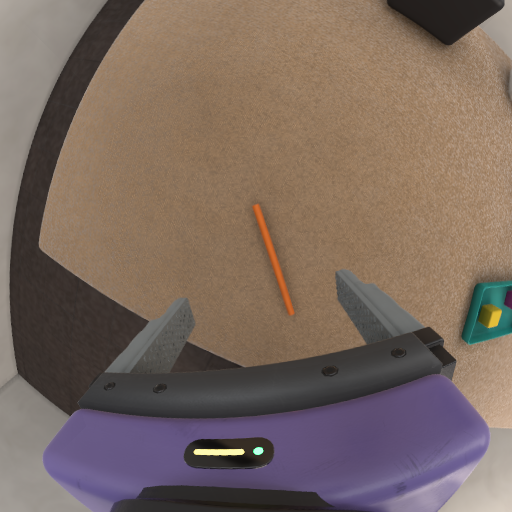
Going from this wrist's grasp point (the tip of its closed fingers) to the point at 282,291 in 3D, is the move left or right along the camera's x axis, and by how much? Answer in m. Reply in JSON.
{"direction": "right", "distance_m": 0.029}

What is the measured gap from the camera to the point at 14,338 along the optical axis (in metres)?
1.41

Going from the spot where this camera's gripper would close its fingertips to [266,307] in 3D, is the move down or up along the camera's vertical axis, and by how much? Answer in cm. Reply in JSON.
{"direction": "down", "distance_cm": 3.7}

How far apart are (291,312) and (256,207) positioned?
143 mm

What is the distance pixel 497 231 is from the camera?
28.9 centimetres

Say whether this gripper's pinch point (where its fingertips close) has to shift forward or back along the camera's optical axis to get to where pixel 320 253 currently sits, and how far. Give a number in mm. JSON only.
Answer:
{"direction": "forward", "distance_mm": 131}

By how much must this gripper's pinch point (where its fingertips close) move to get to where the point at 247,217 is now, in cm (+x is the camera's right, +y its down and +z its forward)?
(-1.5, -8.0, 12.5)

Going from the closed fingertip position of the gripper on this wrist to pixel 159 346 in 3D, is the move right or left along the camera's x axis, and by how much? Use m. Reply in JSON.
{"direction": "left", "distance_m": 0.058}

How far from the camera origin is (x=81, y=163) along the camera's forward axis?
29.8 centimetres

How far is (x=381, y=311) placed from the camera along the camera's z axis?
10.4 centimetres

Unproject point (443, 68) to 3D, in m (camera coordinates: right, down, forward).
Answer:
(0.295, -0.295, 0.237)

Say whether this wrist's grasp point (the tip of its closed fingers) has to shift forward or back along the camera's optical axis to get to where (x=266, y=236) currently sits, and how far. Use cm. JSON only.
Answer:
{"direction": "forward", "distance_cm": 12.0}

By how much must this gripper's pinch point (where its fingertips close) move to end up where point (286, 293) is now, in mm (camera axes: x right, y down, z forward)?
(34, 16, 136)

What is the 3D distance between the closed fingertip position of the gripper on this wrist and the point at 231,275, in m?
0.15

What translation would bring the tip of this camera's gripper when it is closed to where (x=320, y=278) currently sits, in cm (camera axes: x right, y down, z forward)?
(8.0, -0.3, 13.8)

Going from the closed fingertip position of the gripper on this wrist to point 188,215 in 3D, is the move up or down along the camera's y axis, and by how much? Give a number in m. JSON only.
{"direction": "up", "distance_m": 0.084}

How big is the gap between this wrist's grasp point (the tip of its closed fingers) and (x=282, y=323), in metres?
0.17

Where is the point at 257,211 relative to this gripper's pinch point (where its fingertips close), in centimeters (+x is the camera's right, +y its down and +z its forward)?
(-0.3, -8.6, 11.4)
